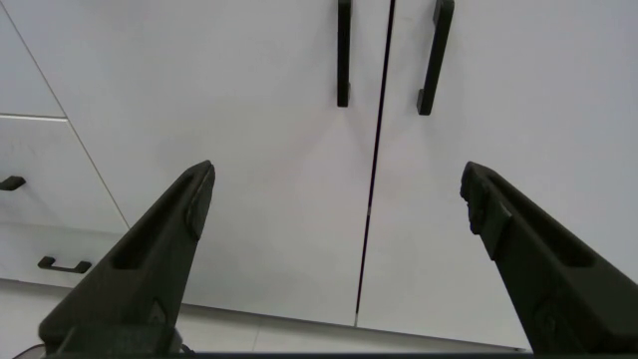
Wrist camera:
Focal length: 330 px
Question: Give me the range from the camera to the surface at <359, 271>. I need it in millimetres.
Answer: 498

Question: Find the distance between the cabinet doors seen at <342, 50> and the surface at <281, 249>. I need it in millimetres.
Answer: 321

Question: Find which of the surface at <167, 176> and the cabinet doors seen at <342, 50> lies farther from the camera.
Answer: surface at <167, 176>

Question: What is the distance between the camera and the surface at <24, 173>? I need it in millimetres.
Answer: 504

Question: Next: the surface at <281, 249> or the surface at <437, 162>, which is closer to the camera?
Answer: surface at <437, 162>

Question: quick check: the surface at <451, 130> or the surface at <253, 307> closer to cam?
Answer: surface at <451, 130>

